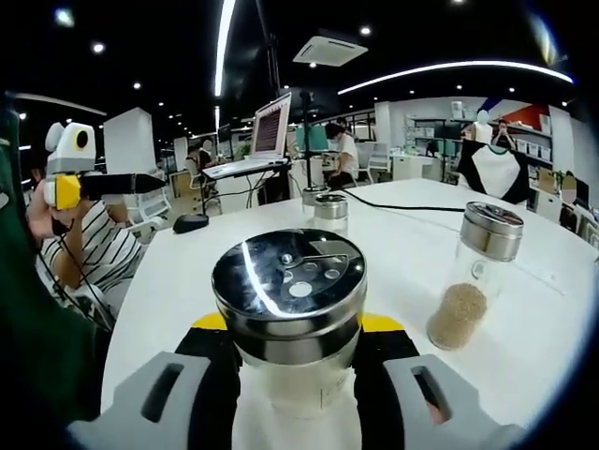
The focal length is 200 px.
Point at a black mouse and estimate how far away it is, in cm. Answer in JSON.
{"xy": [190, 222], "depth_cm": 43.3}
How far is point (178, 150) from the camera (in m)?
4.802
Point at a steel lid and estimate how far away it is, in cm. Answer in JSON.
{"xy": [290, 283], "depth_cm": 6.3}
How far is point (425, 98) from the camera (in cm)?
382.7
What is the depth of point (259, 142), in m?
0.784
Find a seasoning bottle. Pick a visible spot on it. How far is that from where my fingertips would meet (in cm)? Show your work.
Where the fingertips would meet: pixel (314, 305), depth ~ 12.8 cm
Seasoning bottle: pixel (331, 205), depth ~ 24.5 cm
Forward = object depth - fingertip depth = 24.5 - 12.8 = 11.7 cm
Right of the fingertips ~ 3.1 cm
Down from the fingertips ~ -7.9 cm
Total distance = sqrt(forward**2 + right**2 + down**2) = sqrt(11.7**2 + 3.1**2 + (-7.9)**2) = 14.5 cm
